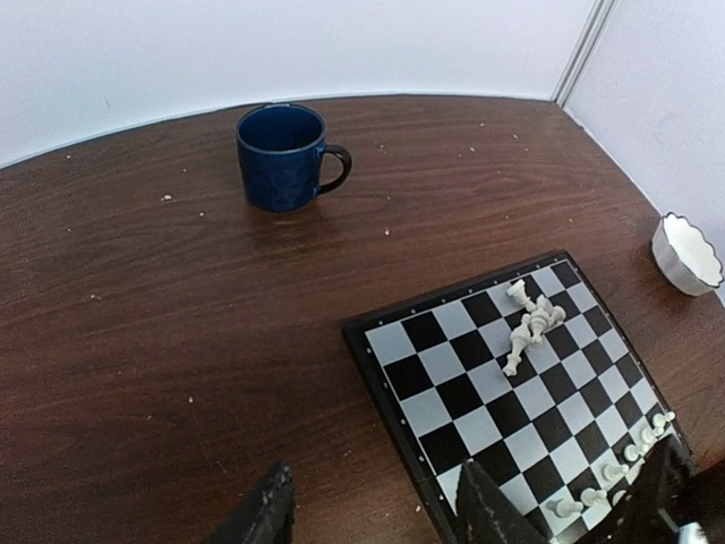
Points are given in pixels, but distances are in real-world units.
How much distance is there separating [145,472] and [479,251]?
382 mm

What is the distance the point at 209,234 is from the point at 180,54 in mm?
295

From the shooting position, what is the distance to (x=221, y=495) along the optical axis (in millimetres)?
235

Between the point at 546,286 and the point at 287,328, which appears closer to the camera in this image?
the point at 287,328

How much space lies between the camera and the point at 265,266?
352mm

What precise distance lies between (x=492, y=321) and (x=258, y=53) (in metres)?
0.482

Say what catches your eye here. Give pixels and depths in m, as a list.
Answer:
- table [170, 339]: 0.296 m
- board [453, 396]: 0.292 m

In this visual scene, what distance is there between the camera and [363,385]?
0.302 m

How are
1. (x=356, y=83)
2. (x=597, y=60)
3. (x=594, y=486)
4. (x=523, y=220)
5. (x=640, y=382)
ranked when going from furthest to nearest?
(x=597, y=60), (x=356, y=83), (x=523, y=220), (x=640, y=382), (x=594, y=486)

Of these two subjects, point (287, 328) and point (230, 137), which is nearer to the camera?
point (287, 328)

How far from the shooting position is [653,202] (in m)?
0.595

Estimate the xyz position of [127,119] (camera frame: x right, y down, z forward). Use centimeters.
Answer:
(-37.4, -24.9, 46.4)

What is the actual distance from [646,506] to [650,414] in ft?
0.765

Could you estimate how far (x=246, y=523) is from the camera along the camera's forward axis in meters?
0.063

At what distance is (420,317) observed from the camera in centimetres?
32.8

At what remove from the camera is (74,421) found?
0.237 meters

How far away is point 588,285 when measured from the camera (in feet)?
1.265

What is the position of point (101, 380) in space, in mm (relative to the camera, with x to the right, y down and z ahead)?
(-231, 83, 262)
